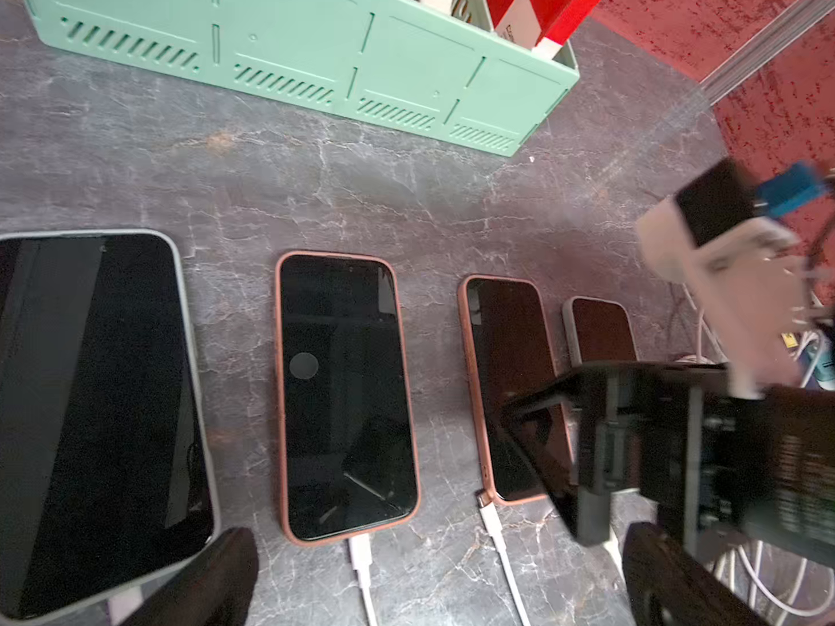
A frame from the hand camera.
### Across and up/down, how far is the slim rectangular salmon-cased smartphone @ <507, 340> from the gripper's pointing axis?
right 5.0 cm, then down 5.1 cm

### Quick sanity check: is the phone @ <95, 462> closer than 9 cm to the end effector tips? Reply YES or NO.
NO

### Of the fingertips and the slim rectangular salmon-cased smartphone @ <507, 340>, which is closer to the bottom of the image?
the fingertips

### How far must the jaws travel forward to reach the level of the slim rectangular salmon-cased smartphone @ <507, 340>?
about 18.8 cm

